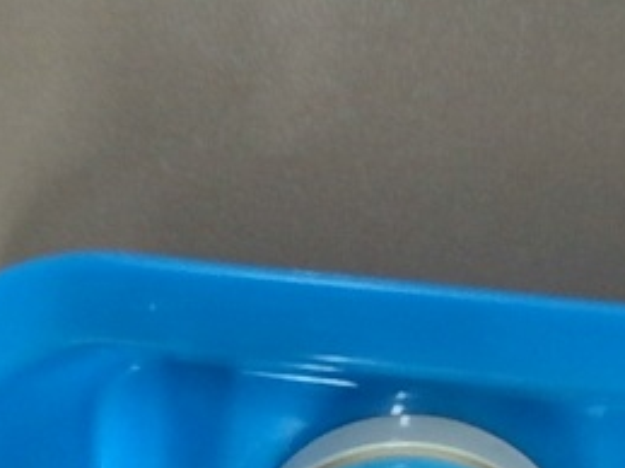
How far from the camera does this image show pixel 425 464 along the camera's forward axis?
0.490 ft

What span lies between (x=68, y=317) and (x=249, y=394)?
4.1cm

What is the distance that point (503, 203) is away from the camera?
0.534ft

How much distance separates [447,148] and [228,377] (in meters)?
0.057

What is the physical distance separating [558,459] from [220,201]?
0.077 metres

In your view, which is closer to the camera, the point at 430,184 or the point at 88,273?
the point at 88,273

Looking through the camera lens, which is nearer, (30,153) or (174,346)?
(174,346)

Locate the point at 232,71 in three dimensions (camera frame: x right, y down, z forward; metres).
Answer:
(-0.013, -0.028, 0.166)

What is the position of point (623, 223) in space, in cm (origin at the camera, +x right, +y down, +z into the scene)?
(5.5, -0.2, 16.0)

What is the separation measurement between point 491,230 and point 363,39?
0.040 meters

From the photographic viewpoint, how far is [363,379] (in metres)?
0.168

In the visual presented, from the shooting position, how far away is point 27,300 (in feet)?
0.472

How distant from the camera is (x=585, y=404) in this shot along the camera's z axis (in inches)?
6.45

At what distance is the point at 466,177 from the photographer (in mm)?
163

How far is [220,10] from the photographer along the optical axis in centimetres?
16.5

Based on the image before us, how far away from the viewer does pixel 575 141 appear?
15.9 centimetres

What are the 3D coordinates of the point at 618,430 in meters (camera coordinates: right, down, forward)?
(0.056, 0.036, 0.164)

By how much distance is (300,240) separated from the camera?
0.169m
